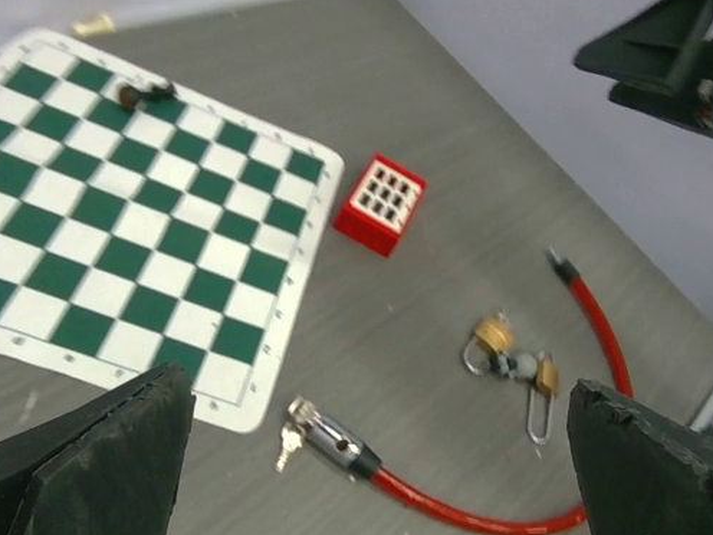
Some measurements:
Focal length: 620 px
In camera coordinates, the key @ 291,437 has a depth of forty-nine centimetres.
With the gripper as reference, the key @ 291,437 sits to the left.
